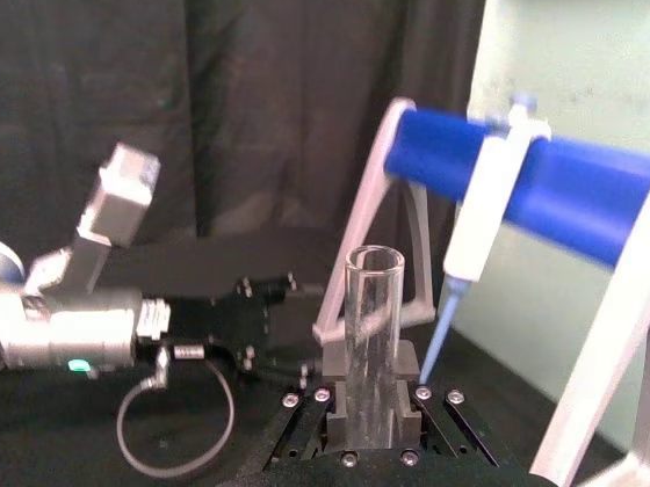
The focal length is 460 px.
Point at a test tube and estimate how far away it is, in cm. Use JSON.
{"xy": [378, 292], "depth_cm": 13.1}
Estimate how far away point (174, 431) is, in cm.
38.8
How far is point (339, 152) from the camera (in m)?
0.84
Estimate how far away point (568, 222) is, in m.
0.30
